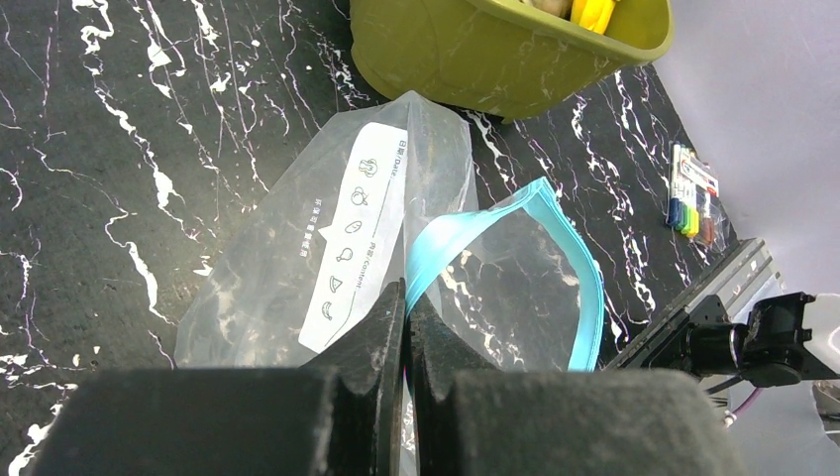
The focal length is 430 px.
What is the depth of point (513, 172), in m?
0.484
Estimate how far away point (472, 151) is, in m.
0.459
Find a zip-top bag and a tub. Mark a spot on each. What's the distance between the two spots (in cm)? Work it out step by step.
Zip-top bag: at (297, 267), depth: about 39.1 cm
Tub: at (475, 50), depth: about 33.6 cm
Gap in the image plane: about 23.3 cm
Depth gap = 39.1 - 33.6 = 5.5 cm
Total distance = sqrt(gap in the image plane^2 + depth gap^2) = sqrt(23.3^2 + 5.5^2) = 23.9 cm
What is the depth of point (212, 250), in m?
0.322
